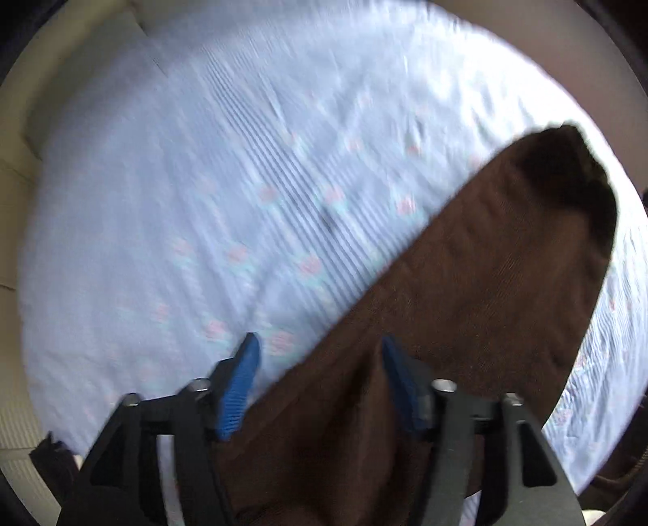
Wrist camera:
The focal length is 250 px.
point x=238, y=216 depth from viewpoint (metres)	0.24
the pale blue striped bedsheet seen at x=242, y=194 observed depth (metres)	0.24
